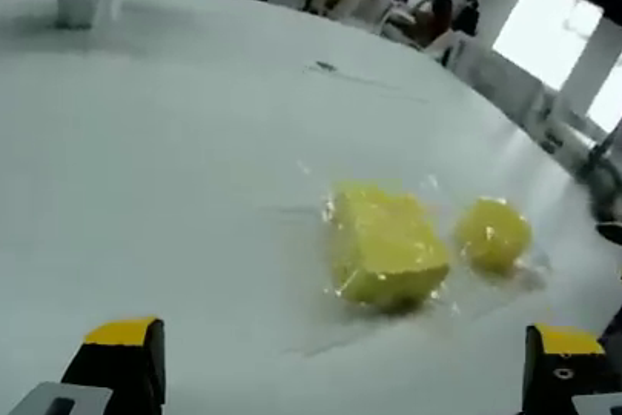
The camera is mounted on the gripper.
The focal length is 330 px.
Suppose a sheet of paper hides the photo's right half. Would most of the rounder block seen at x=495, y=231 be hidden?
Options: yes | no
yes

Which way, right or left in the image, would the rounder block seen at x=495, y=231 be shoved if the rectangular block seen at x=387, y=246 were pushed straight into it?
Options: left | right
right

